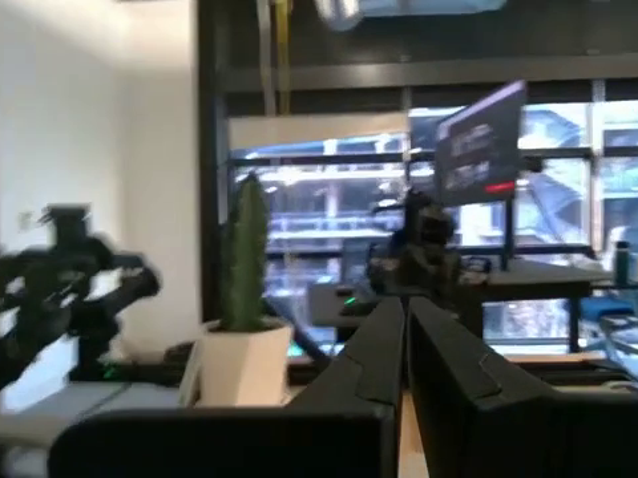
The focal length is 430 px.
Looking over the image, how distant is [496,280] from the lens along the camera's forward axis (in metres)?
1.019

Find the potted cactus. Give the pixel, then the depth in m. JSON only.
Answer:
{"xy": [242, 292], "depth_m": 0.625}

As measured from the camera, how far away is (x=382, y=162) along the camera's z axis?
11.283 ft

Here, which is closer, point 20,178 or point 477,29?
point 20,178

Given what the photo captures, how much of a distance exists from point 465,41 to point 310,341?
10.271 ft

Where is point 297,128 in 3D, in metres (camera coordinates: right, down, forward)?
(-0.167, -0.896, 3.523)

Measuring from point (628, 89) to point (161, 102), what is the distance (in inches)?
136.40

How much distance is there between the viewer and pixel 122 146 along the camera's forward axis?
122.88 inches

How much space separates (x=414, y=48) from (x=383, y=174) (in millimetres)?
984

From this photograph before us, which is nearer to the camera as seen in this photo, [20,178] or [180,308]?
[20,178]

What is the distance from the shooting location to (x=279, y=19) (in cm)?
338.0

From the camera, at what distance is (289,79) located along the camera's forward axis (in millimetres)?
3411

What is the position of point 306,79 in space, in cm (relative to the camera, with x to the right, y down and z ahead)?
(-9.0, -124.7, 338.6)

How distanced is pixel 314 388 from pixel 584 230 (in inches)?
148.53

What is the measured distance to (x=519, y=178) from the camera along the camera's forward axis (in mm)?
1035

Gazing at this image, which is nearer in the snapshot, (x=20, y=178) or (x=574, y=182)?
(x=20, y=178)

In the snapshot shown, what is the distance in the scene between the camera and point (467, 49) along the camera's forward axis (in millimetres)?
3167

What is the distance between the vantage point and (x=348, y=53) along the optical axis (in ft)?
10.866
